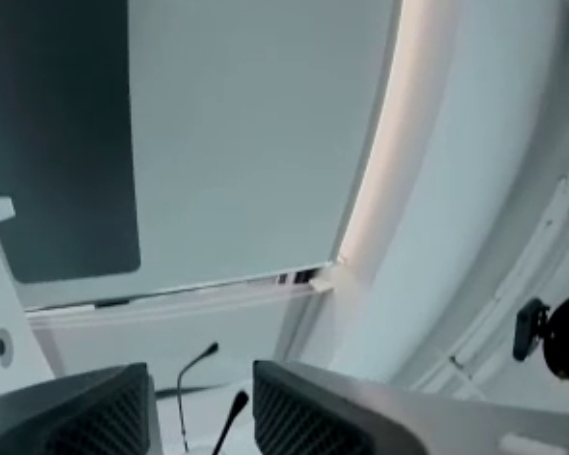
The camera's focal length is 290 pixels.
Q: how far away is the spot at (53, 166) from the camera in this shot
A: Close to 33 centimetres.
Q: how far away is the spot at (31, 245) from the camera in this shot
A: Close to 36 centimetres.
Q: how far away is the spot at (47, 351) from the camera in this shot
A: Close to 75 centimetres.
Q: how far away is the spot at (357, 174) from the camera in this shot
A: Close to 94 centimetres.
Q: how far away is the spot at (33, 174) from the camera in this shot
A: Close to 32 centimetres.
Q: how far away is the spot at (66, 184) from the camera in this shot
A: Close to 35 centimetres.
